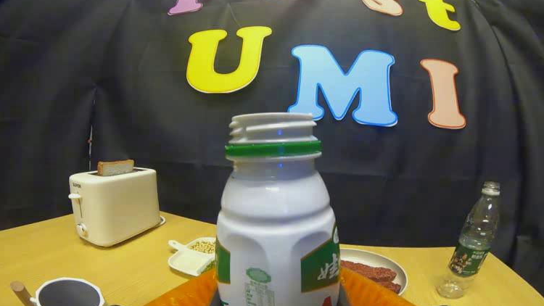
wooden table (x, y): (x=139, y=265)
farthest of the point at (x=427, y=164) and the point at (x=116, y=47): point at (x=116, y=47)
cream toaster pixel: (x=114, y=204)
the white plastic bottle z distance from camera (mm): 79
